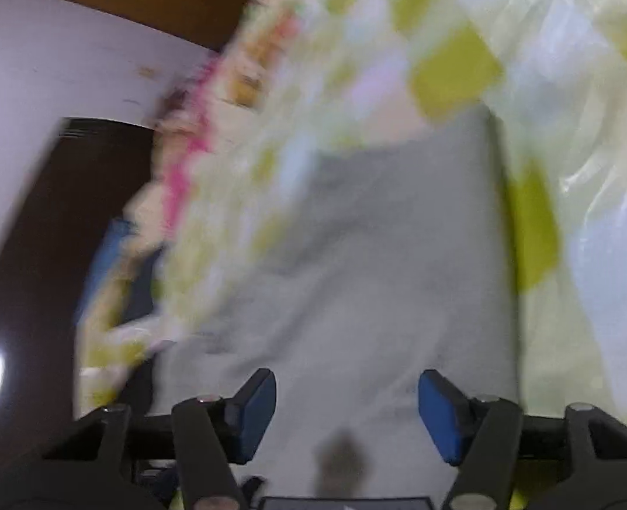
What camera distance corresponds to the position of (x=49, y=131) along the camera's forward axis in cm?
157.2

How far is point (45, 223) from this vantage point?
1.284 metres

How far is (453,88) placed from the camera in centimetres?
21.0

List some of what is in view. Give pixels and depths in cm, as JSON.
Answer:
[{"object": "pants", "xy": [368, 281], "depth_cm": 21.4}, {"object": "dark headboard", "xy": [17, 305], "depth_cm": 109.8}]

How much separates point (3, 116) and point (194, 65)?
1.120 m

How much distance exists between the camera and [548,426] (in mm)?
77

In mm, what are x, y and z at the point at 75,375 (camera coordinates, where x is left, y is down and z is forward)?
(677, 328, 1073)

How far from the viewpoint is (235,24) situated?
2.241 m

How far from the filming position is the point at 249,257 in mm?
415

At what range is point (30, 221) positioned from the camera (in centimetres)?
126.0

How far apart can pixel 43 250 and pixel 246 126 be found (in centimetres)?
94.5

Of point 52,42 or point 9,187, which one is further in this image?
point 52,42

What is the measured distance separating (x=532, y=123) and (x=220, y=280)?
0.397m

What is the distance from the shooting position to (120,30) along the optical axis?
2.104 metres

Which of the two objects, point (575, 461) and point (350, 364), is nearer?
point (575, 461)

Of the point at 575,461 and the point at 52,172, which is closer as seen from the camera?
the point at 575,461

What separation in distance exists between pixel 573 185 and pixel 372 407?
0.387 ft

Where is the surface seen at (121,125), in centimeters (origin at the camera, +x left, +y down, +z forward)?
(79.9, -54.0, 164.1)
